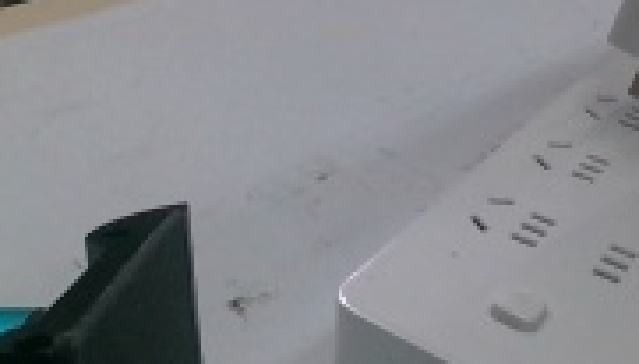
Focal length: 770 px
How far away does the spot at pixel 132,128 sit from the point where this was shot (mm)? 334mm
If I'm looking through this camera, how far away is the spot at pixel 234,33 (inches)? 16.3in
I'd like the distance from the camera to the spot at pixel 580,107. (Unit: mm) 282mm
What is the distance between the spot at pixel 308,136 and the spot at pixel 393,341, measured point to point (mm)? 153mm
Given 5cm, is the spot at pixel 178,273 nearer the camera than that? No
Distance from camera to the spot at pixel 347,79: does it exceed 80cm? No
